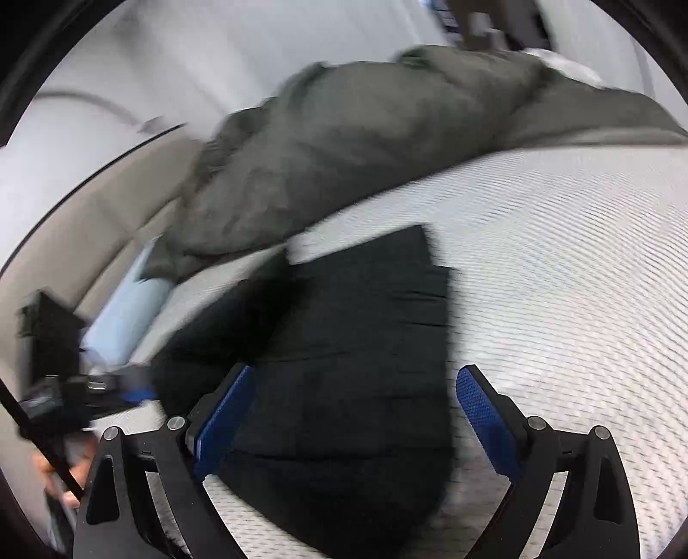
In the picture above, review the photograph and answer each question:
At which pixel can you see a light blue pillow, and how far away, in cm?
(129, 310), 57.8 cm

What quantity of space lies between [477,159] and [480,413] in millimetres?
447

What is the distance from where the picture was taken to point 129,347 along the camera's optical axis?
53.1cm

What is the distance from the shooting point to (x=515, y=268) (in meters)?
0.20

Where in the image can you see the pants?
[357, 344]

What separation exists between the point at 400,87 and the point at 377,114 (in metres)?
0.07

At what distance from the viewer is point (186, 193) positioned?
2.027 ft

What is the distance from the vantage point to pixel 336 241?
0.40m

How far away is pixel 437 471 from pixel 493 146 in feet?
1.59

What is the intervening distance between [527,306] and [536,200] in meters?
0.17

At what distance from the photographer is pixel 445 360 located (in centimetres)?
17.9

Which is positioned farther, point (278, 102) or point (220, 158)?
point (220, 158)

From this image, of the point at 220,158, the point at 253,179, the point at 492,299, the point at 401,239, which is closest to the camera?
the point at 492,299

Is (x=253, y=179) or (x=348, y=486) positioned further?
(x=253, y=179)

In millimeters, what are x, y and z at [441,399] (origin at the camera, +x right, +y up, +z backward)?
(59, -72, -158)

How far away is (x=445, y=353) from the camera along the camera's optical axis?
0.600 ft

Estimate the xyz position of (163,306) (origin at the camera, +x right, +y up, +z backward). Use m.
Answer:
(-0.578, -0.047, -0.660)

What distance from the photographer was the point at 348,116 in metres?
0.38

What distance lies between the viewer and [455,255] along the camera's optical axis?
252 millimetres
